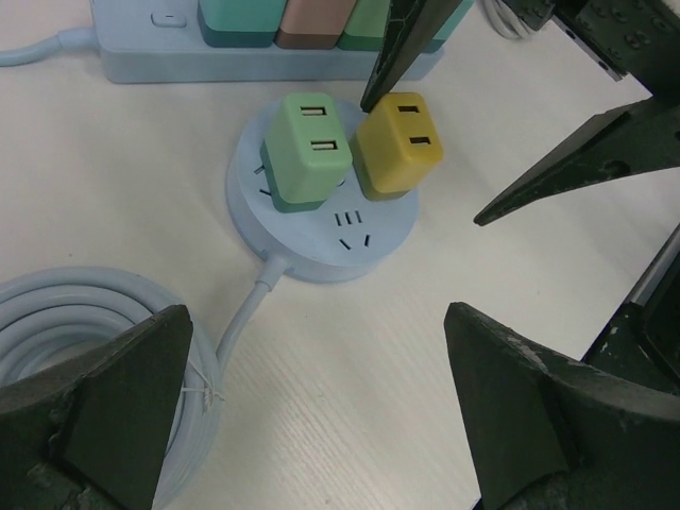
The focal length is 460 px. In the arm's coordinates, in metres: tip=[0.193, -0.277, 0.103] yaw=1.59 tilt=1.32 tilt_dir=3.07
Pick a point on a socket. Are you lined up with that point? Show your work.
Socket: at (334, 239)
Where the gripper would land if it went straight down: (256, 366)
Error right in the picture ≈ 0.030 m
Error up in the picture ≈ 0.061 m
Picture right, in the arm's axes = (cos(yaw), sin(yaw)) = (cos(1.59), sin(1.59)) = (-0.019, 1.000)
Picture up, in the arm's axes = (-sin(yaw), cos(yaw)) = (-1.000, -0.019)
Move = error right × picture right + error up × picture up = 0.030 × (-0.019, 1.000) + 0.061 × (-1.000, -0.019) = (-0.062, 0.029) m
Target = tip + move = (0.193, -0.277) + (-0.062, 0.029) = (0.131, -0.248) m
Length of the move = √((-0.062)² + 0.029²) = 0.068 m
Lined up (within 0.02 m)? 0.068 ≥ 0.02, so no
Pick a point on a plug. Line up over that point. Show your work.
Plug: at (305, 153)
Where the gripper would land if it went straight down: (256, 366)
Error right in the picture ≈ -0.001 m
Error up in the picture ≈ 0.076 m
Picture right, in the arm's axes = (cos(yaw), sin(yaw)) = (cos(1.59), sin(1.59)) = (-0.019, 1.000)
Picture up, in the arm's axes = (-sin(yaw), cos(yaw)) = (-1.000, -0.019)
Move = error right × picture right + error up × picture up = -0.001 × (-0.019, 1.000) + 0.076 × (-1.000, -0.019) = (-0.076, -0.002) m
Target = tip + move = (0.193, -0.277) + (-0.076, -0.002) = (0.117, -0.279) m
Length of the move = √((-0.076)² + (-0.002)²) = 0.076 m
Lined up to begin with (within 0.02 m)? 0.076 ≥ 0.02, so no
